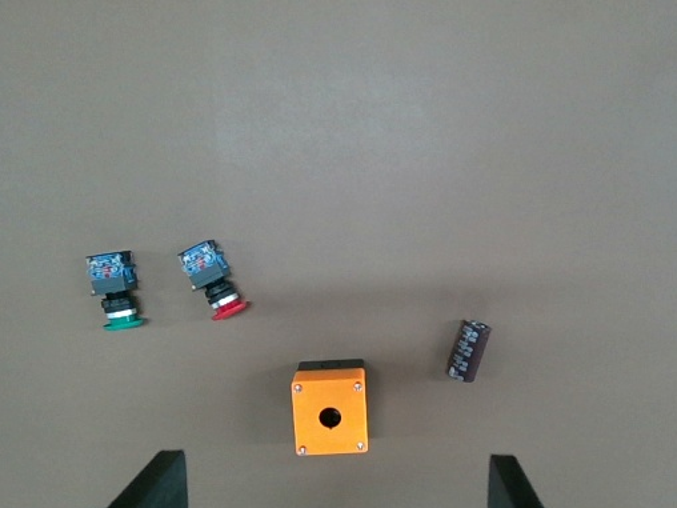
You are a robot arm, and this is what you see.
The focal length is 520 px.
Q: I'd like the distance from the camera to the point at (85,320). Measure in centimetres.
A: 56.6 cm
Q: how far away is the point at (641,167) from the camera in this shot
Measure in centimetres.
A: 52.2 cm
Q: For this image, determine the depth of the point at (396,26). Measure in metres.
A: 0.516 m
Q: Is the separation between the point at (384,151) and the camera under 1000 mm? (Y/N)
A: Y
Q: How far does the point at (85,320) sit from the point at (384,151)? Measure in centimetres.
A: 36.4 cm
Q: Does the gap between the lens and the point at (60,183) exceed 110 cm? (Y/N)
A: N
